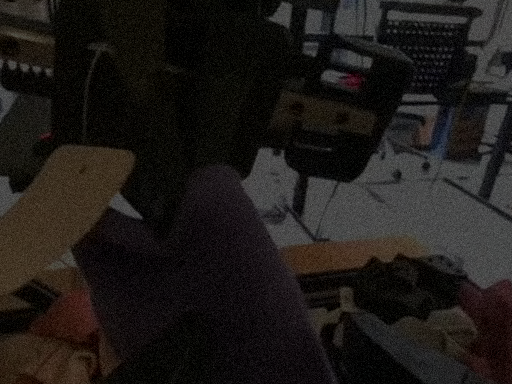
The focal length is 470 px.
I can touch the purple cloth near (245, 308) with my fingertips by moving 0.9 centimetres to the left, 0.5 centimetres up and 0.1 centimetres forward.
